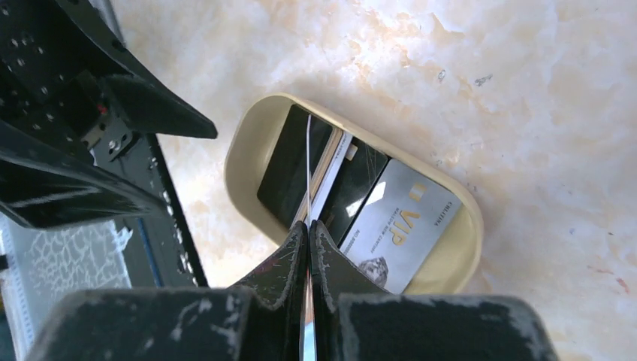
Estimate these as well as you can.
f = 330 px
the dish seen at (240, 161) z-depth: 0.265 meters
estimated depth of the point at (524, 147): 0.193 meters
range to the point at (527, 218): 0.194 meters
